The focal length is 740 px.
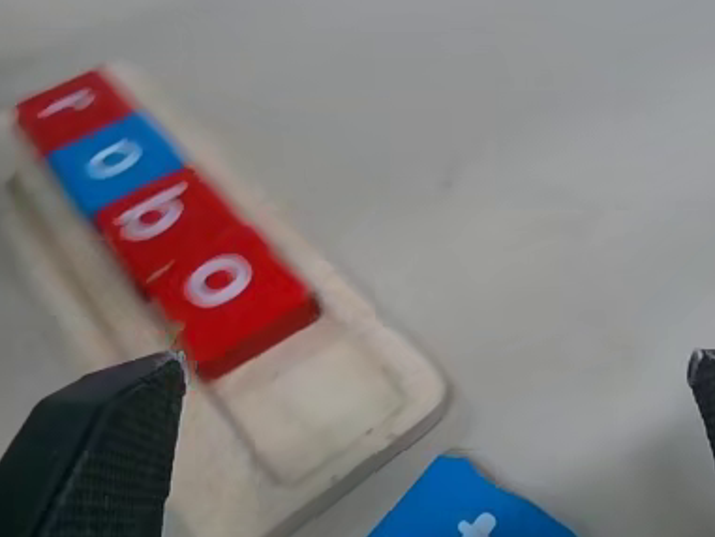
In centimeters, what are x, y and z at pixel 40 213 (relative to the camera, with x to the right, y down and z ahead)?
(-8.7, -1.5, 20.6)

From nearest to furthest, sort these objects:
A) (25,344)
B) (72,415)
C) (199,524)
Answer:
(72,415)
(199,524)
(25,344)

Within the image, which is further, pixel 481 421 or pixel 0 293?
pixel 0 293

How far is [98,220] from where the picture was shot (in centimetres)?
19.0

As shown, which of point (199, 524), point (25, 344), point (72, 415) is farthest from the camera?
point (25, 344)

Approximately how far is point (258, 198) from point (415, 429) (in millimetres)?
83

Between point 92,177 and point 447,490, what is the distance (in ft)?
0.420

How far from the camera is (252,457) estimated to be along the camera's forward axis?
0.482 feet

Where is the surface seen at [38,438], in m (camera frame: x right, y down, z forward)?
(-0.030, 0.016, 0.071)

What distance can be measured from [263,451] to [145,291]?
0.169 feet

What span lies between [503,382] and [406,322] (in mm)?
27

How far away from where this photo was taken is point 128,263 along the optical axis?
17.9cm

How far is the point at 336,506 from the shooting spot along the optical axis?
140 millimetres

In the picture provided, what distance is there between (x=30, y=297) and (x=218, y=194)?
0.178ft

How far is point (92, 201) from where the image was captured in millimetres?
196

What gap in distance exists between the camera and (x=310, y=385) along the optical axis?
15.8 centimetres

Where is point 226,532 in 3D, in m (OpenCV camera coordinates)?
(-0.024, 0.050, 0.138)

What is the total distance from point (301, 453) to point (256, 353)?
0.028 metres

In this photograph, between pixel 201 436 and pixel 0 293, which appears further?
pixel 0 293

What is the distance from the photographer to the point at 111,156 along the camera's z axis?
20.6 centimetres

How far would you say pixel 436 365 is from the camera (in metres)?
0.158

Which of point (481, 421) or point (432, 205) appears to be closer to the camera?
point (481, 421)

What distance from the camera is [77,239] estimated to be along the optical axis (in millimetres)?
196
